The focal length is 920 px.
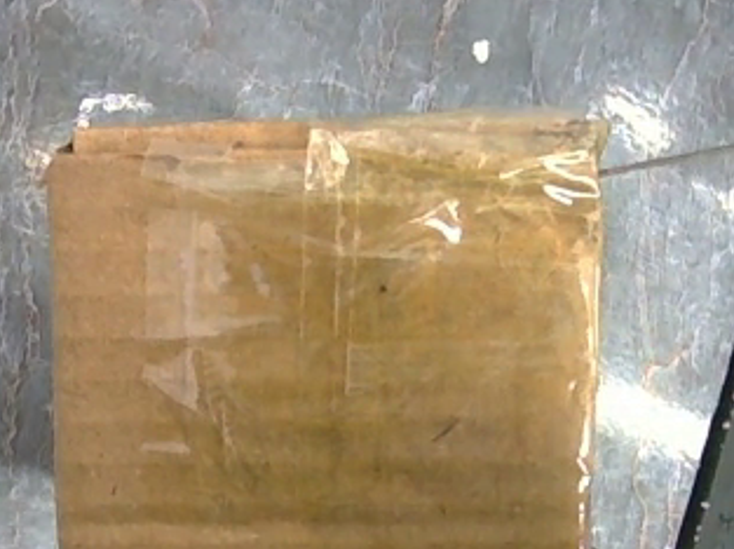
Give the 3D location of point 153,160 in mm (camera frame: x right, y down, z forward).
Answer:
(-19, -10, 83)

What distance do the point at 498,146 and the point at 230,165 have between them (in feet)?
0.077

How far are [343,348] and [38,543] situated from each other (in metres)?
0.180

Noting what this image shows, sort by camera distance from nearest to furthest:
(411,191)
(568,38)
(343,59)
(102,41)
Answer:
(411,191) → (102,41) → (343,59) → (568,38)

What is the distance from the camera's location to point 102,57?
24.5 centimetres

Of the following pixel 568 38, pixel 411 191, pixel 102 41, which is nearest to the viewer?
pixel 411 191

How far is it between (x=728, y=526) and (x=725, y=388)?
55mm

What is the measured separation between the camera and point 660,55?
34.6 cm

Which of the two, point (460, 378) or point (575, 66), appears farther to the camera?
point (575, 66)

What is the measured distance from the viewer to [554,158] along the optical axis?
0.083 meters

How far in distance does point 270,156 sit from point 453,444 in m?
0.030

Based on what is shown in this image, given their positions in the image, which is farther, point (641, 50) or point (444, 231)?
point (641, 50)

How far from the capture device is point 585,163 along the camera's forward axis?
83 mm

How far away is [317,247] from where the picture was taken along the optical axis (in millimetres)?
82

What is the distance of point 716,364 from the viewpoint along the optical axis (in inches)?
14.07

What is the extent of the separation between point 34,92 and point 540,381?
19.1 cm

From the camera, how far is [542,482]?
8.3 cm

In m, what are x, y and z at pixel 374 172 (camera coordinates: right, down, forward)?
(0.001, -0.009, 0.082)

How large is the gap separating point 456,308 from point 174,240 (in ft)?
0.084

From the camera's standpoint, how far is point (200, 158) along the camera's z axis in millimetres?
83

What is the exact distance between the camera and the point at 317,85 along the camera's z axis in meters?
0.276

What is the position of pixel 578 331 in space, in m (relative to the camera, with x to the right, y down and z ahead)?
(0.019, 0.005, 0.083)
